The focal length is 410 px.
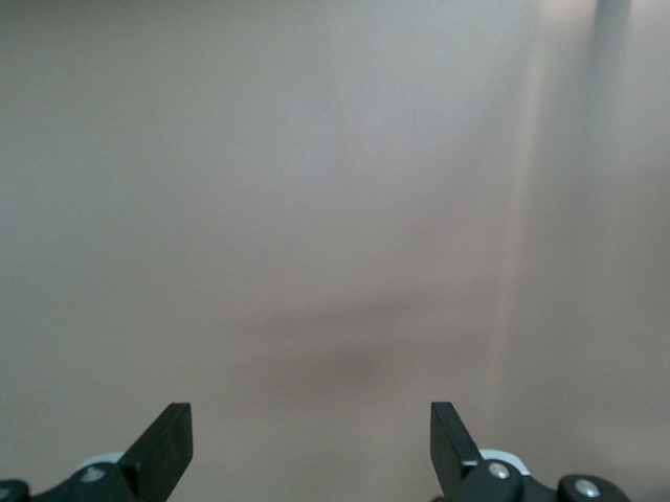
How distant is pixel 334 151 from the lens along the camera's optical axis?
0.569 meters

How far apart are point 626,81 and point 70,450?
986mm

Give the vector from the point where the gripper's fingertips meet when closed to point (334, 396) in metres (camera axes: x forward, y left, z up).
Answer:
(0.451, -0.005, -0.152)

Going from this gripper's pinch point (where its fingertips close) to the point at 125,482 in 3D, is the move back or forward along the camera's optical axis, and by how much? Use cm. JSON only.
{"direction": "back", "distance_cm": 6.1}

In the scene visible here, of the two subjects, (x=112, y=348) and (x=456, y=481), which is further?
(x=112, y=348)

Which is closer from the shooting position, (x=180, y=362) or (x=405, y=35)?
(x=405, y=35)

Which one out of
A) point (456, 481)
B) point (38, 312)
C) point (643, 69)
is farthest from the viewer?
point (38, 312)

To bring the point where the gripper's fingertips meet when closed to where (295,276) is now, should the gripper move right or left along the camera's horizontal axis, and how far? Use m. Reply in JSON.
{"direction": "left", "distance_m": 0.052}

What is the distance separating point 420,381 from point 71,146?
613 mm

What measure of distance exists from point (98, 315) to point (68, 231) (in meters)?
0.132

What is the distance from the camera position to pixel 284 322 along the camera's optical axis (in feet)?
1.977

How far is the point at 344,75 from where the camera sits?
55.6 cm

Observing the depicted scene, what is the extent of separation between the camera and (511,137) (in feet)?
1.837

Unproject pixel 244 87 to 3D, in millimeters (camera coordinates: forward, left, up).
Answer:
(561, 130, 234)

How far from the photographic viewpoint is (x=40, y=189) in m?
0.586

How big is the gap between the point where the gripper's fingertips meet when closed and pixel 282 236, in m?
0.437

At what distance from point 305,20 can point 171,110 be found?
0.223 meters

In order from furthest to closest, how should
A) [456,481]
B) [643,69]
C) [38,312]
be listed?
[38,312]
[643,69]
[456,481]

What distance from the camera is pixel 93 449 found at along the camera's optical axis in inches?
25.03

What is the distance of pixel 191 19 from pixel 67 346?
0.515m

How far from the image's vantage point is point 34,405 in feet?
2.066

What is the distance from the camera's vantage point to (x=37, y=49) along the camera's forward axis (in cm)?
56.1

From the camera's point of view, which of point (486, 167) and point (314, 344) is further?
point (314, 344)

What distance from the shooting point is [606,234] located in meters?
0.574

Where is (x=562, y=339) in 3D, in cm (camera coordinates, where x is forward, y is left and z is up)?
(59.4, -33.1, -12.4)

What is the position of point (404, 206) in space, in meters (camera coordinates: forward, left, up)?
(0.576, -0.094, 0.070)

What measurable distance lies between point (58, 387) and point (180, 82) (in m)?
0.501
